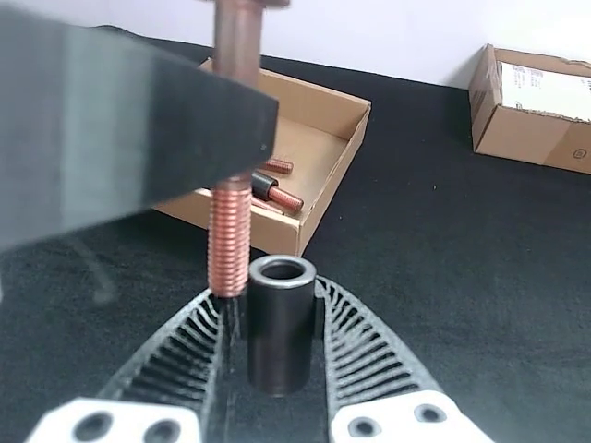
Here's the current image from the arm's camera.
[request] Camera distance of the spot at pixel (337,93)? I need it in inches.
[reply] It's 14.3 inches away.
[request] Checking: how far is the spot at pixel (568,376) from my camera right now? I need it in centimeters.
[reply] It's roughly 25.2 centimeters from the lens.
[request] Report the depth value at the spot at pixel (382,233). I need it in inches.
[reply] It's roughly 12.7 inches from the lens.
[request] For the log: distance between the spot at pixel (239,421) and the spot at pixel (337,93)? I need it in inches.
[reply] approx 10.4 inches
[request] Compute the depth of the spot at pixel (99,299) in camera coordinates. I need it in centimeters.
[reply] Roughly 26.9 centimeters from the viewpoint.
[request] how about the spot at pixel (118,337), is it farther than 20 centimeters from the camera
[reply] yes
